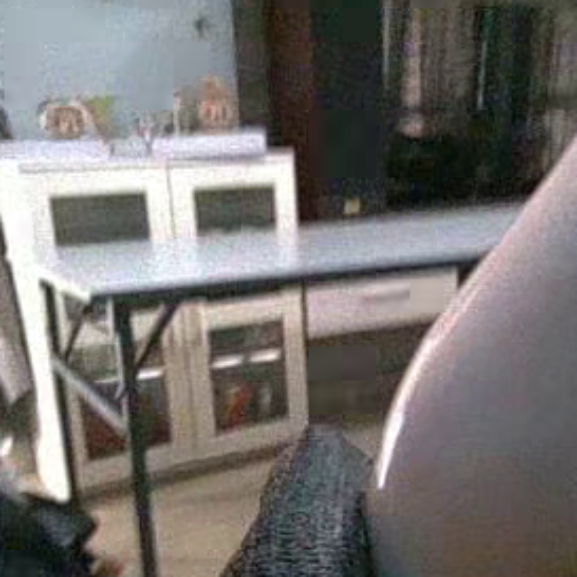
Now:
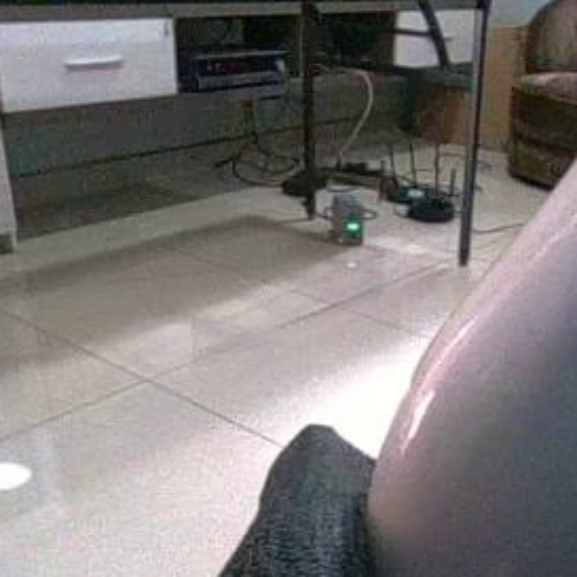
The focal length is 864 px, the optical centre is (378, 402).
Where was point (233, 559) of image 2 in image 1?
on the gripper
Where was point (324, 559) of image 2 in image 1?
on the gripper
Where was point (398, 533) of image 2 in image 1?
on the gripper
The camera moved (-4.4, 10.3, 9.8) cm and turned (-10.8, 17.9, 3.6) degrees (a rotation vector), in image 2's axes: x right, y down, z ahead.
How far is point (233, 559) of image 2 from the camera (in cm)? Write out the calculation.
Match in image 1: it moves with the camera, so can't triangulate
Depth ≈ 6.9 cm
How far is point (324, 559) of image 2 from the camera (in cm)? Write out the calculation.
Match in image 1: it moves with the camera, so can't triangulate
Depth ≈ 6.6 cm
